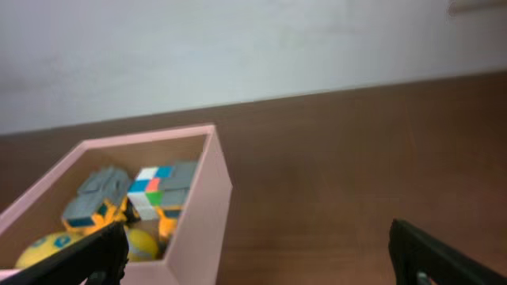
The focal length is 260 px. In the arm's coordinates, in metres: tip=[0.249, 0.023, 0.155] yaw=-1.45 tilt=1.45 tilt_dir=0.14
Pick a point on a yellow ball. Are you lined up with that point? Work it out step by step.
Yellow ball: pixel (57, 241)
Going straight down, the gripper lands: below the image
Gap right in the image: about -0.198 m
Gap up in the image: about 0.089 m
Image right, in the arm's axes = (cos(yaw), sin(yaw)) = (cos(-1.45), sin(-1.45)) = (0.121, -0.993)
Image up, in the arm's axes = (-sin(yaw), cos(yaw)) = (0.993, 0.121)
Move = gap right * image right + gap up * image up = -0.198 * (0.121, -0.993) + 0.089 * (0.993, 0.121) = (0.064, 0.207) m
Goal = tip + move = (0.249, 0.023) + (0.064, 0.207) = (0.313, 0.230) m
Distance to move = sqrt(0.064^2 + 0.207^2) = 0.217 m
Lined up (within 0.02 m)? 0.217 >= 0.02, so no
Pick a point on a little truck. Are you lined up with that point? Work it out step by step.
Little truck: pixel (101, 206)
Going straight down, the gripper lands: below the image
Gap right in the image: about -0.192 m
Gap up in the image: about 0.145 m
Image right, in the arm's axes = (cos(yaw), sin(yaw)) = (cos(-1.45), sin(-1.45)) = (0.121, -0.993)
Image up, in the arm's axes = (-sin(yaw), cos(yaw)) = (0.993, 0.121)
Move = gap right * image right + gap up * image up = -0.192 * (0.121, -0.993) + 0.145 * (0.993, 0.121) = (0.121, 0.208) m
Goal = tip + move = (0.249, 0.023) + (0.121, 0.208) = (0.370, 0.231) m
Distance to move = sqrt(0.121^2 + 0.208^2) = 0.241 m
Lined up (within 0.02 m)? 0.241 >= 0.02, so no
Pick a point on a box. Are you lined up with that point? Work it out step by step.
Box: pixel (132, 151)
Going straight down, the gripper lands: below the image
Gap right in the image: about -0.179 m
Gap up in the image: about 0.226 m
Image right, in the arm's axes = (cos(yaw), sin(yaw)) = (cos(-1.45), sin(-1.45)) = (0.121, -0.993)
Image up, in the arm's axes = (-sin(yaw), cos(yaw)) = (0.993, 0.121)
Move = gap right * image right + gap up * image up = -0.179 * (0.121, -0.993) + 0.226 * (0.993, 0.121) = (0.203, 0.205) m
Goal = tip + move = (0.249, 0.023) + (0.203, 0.205) = (0.452, 0.228) m
Distance to move = sqrt(0.203^2 + 0.205^2) = 0.289 m
Lined up (within 0.02 m)? 0.289 >= 0.02, so no
